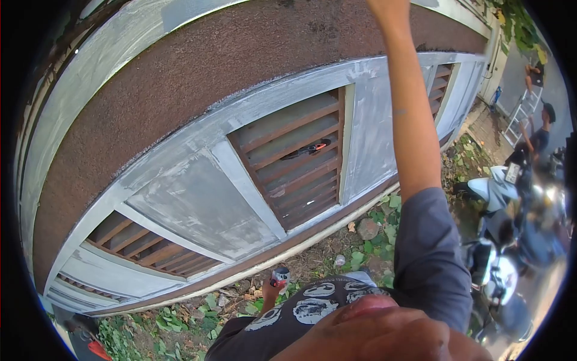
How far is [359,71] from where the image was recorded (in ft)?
1.356

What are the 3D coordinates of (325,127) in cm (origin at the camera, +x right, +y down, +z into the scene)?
(10.1, -17.9, 62.3)

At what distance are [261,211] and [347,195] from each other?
50.9 cm

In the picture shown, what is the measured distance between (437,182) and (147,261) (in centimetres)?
112.3

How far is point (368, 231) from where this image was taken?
4.924ft

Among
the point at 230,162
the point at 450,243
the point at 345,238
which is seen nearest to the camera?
the point at 450,243

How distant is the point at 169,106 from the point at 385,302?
0.417 metres

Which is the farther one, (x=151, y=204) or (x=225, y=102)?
(x=151, y=204)

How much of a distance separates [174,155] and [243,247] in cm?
69.1

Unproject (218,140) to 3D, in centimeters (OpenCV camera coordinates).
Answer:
(-17.6, -8.5, 38.4)

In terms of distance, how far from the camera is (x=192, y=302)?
4.012 ft

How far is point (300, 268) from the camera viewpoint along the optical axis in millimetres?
1424

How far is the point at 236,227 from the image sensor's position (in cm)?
71.3

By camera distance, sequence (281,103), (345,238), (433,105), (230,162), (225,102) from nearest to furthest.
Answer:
1. (225,102)
2. (281,103)
3. (230,162)
4. (433,105)
5. (345,238)

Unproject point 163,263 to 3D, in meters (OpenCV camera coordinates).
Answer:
(-0.688, 0.438, 0.693)

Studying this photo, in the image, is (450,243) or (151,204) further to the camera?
(151,204)

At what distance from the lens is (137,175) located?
310mm

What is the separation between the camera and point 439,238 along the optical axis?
0.201m

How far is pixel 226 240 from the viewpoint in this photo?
0.754 metres

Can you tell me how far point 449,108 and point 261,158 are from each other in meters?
1.383

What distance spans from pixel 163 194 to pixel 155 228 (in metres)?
0.192

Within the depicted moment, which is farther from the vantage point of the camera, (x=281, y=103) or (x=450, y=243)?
(x=281, y=103)

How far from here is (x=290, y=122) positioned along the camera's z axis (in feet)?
1.690
